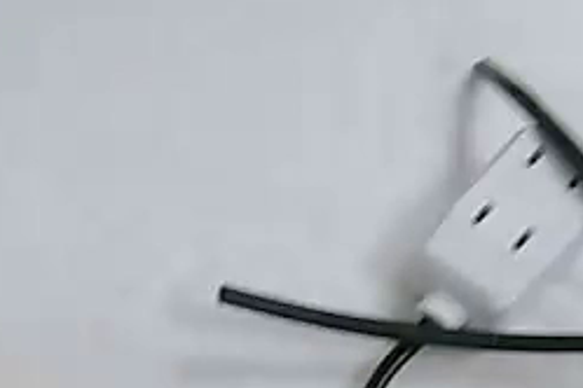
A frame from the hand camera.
End to end, the white rectangular outlet socket near [513, 225] spans about 4.2 cm.
The white rectangular outlet socket near [513, 225] measures 2.5 cm across.
Along the camera's viewing axis, the white rectangular outlet socket near [513, 225] is 23.9 cm out.
